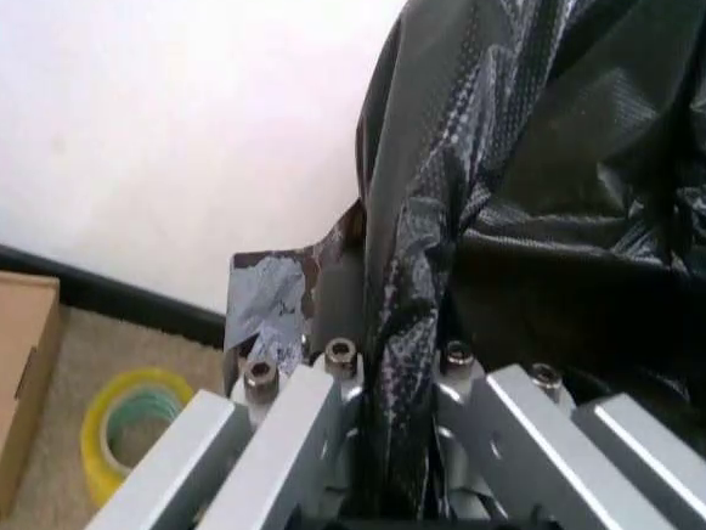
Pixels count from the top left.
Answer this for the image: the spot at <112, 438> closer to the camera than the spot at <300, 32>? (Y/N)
N.
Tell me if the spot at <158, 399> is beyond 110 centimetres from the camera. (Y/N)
N.
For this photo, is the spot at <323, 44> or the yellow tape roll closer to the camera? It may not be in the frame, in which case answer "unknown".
I'd say the spot at <323, 44>.
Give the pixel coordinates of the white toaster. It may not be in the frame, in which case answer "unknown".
unknown
